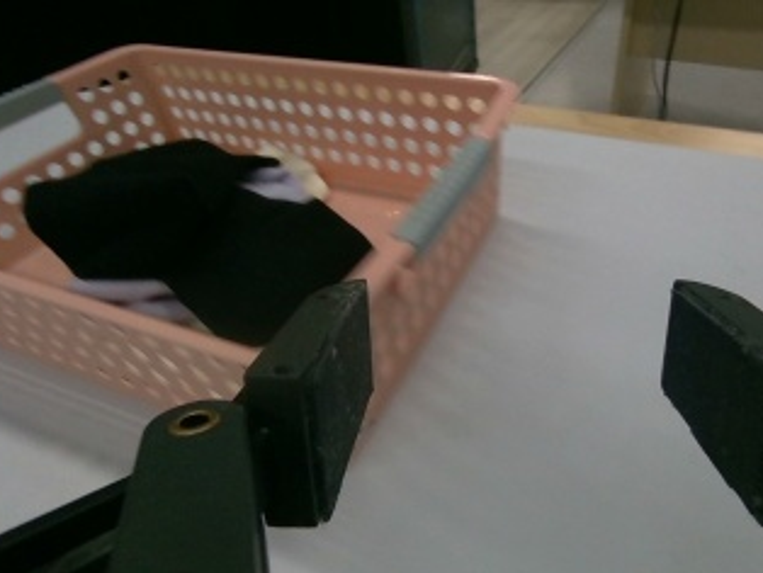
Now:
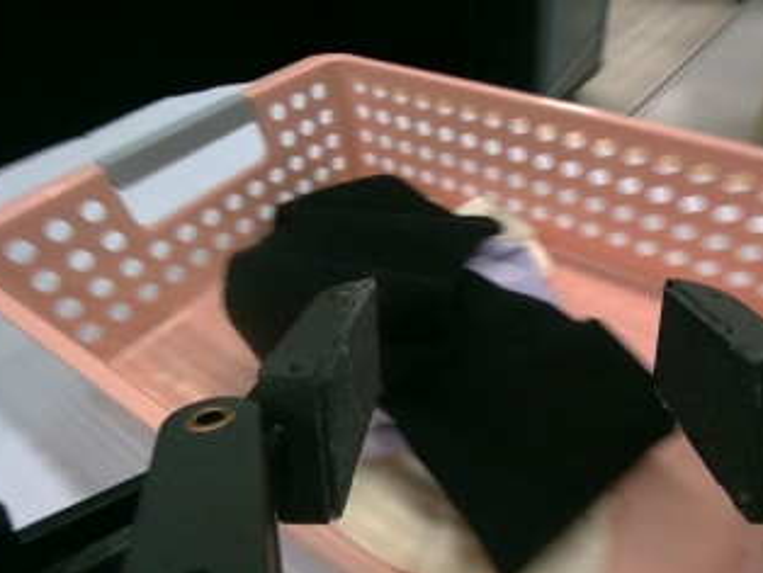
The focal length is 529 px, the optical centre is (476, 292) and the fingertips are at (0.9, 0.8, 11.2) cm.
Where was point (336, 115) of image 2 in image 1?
[146, 96]
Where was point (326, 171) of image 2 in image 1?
[145, 144]
